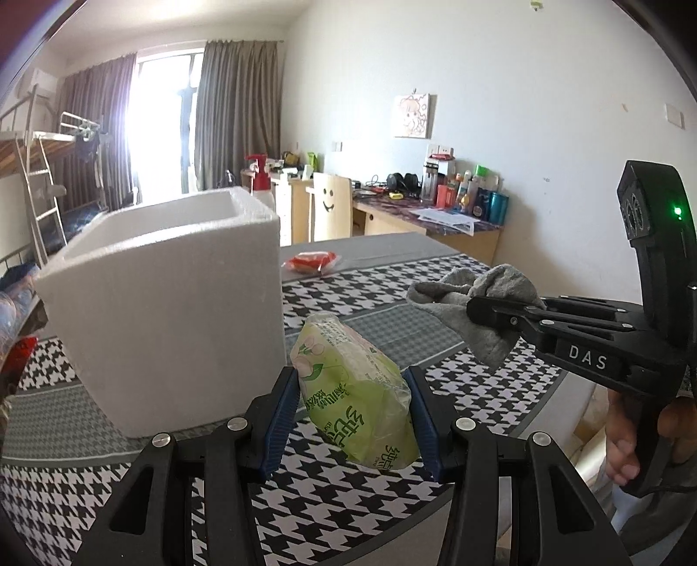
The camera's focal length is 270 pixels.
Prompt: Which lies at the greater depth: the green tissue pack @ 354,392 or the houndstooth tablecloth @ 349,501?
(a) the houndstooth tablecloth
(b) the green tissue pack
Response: a

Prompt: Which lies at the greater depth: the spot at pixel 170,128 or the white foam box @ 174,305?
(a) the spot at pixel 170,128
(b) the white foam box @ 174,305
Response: a

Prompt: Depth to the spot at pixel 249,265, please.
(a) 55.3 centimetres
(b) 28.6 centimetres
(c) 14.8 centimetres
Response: c

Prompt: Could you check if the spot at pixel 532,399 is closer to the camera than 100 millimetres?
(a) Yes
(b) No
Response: b

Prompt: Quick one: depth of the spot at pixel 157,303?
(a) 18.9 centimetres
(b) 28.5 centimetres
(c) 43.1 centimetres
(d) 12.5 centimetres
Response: d

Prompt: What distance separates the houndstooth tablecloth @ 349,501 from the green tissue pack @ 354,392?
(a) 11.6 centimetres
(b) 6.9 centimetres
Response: a

